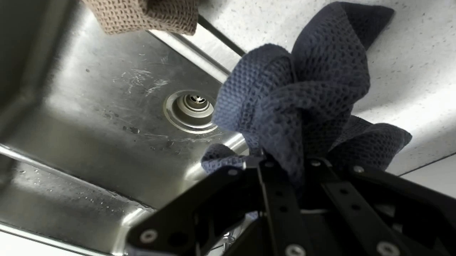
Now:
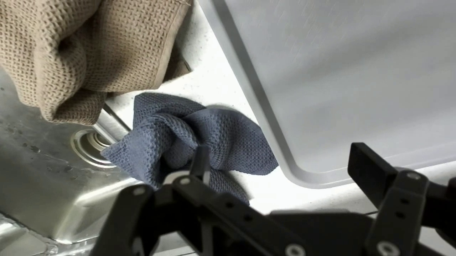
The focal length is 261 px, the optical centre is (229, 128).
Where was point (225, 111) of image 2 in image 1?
out of view
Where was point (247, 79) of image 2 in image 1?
out of view
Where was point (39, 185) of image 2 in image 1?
[148, 166]
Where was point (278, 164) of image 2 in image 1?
out of view
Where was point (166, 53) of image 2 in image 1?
out of view
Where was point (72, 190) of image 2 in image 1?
[178, 166]
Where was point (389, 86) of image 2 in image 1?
out of view
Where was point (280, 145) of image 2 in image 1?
out of view
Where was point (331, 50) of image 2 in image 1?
out of view
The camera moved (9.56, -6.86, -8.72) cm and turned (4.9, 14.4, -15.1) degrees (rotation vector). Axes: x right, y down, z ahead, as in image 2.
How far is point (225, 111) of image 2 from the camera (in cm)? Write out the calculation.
Match in image 1: out of view, so can't triangulate
Depth ≈ 31.8 cm
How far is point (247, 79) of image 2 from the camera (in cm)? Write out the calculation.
Match in image 1: out of view, so can't triangulate
Depth ≈ 28.3 cm
